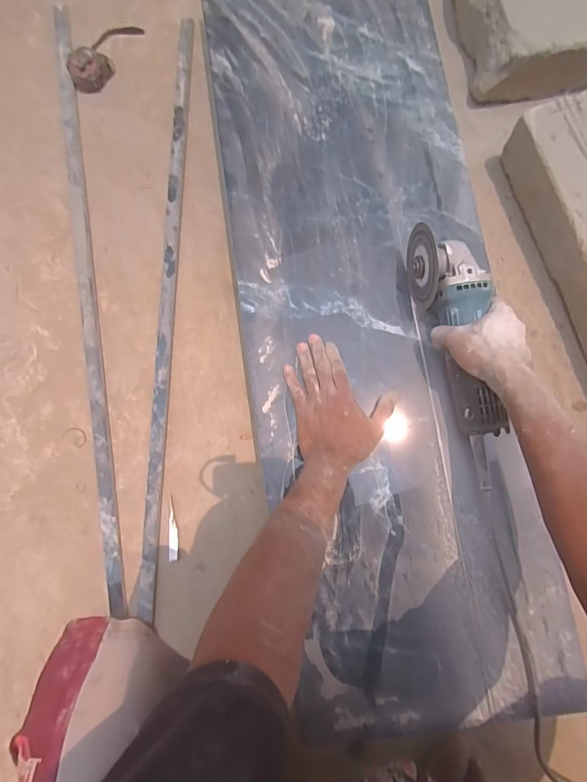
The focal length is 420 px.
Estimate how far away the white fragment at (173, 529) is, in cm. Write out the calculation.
Edge pixels: (171, 496), (171, 562)
True span ~ 10.4 cm
Span in the image = 562 - 496 = 66 px
Distance = focal length * true span / span in the image = 420 * 10.4 / 66 = 66.2 cm
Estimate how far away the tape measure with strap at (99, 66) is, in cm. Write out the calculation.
Edge pixels: (133, 26), (83, 93)
True span ~ 15.8 cm
Span in the image = sqrt((133 - 83)**2 + (93 - 26)**2) = 84 px
Distance = focal length * true span / span in the image = 420 * 15.8 / 84 = 79.0 cm
